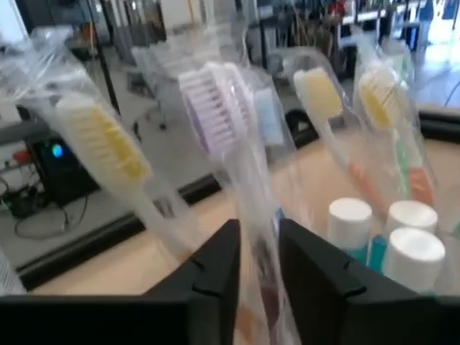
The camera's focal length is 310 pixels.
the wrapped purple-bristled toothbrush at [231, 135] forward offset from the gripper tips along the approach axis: 6 millimetres
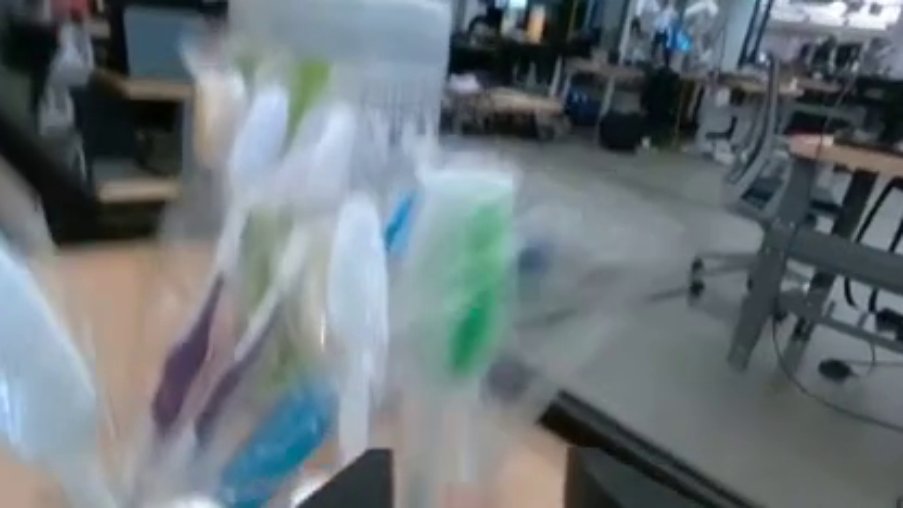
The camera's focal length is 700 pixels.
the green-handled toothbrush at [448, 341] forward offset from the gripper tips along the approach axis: 44 millimetres
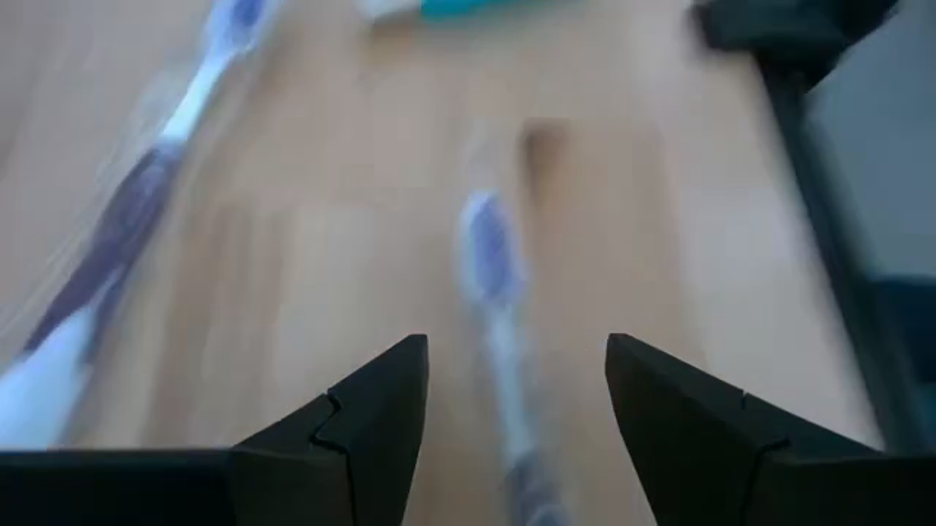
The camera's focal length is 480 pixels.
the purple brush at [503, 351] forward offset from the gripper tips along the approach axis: 11 millimetres
